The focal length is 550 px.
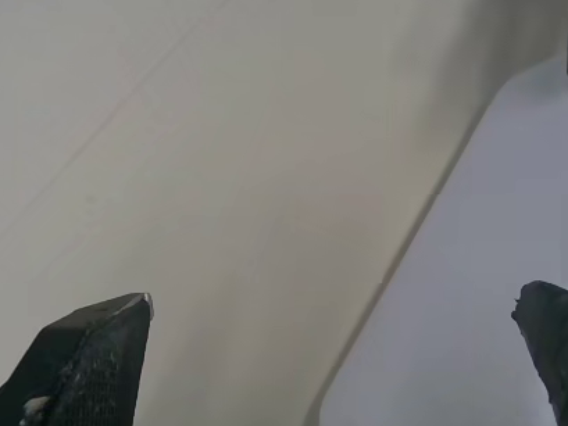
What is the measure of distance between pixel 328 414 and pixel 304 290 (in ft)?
0.18

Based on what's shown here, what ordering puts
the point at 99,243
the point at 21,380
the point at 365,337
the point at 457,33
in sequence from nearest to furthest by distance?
the point at 21,380 → the point at 365,337 → the point at 99,243 → the point at 457,33

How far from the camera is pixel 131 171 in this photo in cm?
28.2

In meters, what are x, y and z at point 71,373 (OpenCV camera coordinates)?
(-0.026, 0.020, 0.067)

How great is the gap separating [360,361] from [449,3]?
24.9cm

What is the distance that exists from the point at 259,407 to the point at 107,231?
11.3cm

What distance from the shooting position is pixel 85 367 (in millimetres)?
70

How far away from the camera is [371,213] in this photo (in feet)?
0.83

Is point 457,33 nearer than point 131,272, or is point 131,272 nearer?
point 131,272

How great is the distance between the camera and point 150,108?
0.31 meters

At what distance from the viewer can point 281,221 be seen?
0.25m

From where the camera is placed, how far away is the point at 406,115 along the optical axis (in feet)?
0.95

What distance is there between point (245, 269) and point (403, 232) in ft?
0.24

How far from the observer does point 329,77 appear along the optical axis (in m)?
0.31

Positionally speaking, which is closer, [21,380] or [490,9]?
[21,380]

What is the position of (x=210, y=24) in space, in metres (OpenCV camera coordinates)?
(-0.045, -0.116, 0.353)

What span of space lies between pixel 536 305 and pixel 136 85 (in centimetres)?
27.5

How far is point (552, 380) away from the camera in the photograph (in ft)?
0.29

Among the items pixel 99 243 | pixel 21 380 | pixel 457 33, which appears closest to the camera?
pixel 21 380

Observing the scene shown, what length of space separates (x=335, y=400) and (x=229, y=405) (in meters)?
0.04

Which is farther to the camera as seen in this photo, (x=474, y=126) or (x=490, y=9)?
(x=490, y=9)

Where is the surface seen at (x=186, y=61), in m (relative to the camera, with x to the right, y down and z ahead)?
(-0.057, -0.088, 0.332)

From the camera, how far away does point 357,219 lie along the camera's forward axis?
25.1 cm
